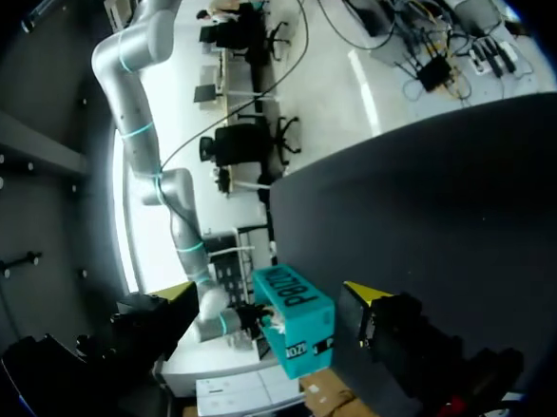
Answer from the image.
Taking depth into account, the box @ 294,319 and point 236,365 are three hundred thirty-five centimetres apart.
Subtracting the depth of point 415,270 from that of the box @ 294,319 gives twenty centimetres.
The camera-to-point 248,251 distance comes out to three hundred twenty-two centimetres.
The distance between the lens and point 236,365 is two hundred sixty-four centimetres.
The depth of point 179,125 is two hundred eighty-four centimetres.
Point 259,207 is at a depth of three hundred twenty-seven centimetres.
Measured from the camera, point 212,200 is two hundred ninety-nine centimetres away.
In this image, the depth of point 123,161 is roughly two hundred fifty-two centimetres.
